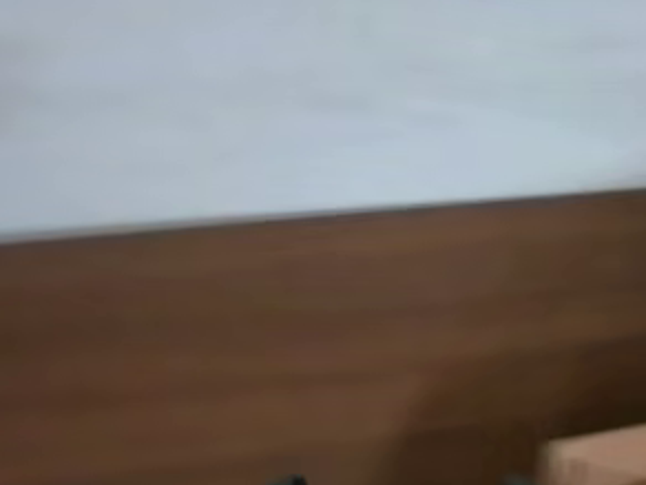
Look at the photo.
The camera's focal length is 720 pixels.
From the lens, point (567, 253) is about 474 millimeters away.
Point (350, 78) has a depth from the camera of 368 millimeters.
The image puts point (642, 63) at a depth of 376 millimeters.
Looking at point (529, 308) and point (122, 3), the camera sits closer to point (122, 3).
